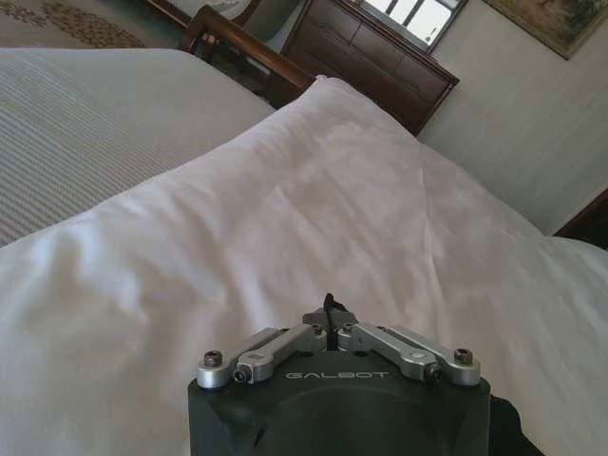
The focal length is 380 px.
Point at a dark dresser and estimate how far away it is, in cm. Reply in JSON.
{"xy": [338, 40], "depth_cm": 254.3}
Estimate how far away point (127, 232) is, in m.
0.260
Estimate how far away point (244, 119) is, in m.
1.052
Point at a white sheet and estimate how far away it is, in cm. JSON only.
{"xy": [324, 199], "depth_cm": 47.2}
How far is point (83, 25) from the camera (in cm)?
209.9
